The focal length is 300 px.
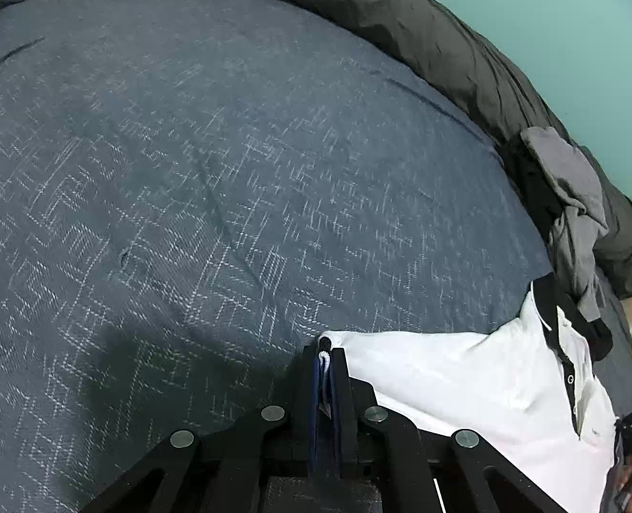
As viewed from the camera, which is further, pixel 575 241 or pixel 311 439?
pixel 575 241

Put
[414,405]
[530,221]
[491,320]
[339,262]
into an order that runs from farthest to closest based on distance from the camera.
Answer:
[530,221] → [491,320] → [339,262] → [414,405]

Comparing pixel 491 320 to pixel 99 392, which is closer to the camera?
pixel 99 392

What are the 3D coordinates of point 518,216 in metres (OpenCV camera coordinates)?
(0.338, -0.073, 0.408)

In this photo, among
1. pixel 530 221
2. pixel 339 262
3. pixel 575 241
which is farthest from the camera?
pixel 530 221

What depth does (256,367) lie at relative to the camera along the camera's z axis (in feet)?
0.37

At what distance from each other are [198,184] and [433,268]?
6.49 inches

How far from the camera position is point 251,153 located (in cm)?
17.8

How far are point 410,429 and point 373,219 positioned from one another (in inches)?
5.92

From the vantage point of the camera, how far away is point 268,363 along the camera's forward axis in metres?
0.12

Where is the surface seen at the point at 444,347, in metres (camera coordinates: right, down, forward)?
(0.078, 0.055, 0.162)

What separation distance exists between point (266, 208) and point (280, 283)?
0.04m

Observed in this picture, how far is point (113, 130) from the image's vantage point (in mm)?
137

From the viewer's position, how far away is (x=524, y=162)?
462 millimetres

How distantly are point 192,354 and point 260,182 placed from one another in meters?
0.10

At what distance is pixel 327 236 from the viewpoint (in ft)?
0.56

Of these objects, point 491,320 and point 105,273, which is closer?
point 105,273

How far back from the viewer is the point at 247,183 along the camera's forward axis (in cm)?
16.3

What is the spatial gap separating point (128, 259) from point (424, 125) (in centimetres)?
37.2

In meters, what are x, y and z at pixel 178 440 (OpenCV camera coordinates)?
(-0.036, 0.047, 0.060)

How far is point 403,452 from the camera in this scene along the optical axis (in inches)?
2.30

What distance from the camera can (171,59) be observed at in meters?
0.20

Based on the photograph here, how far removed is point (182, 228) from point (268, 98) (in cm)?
15.0
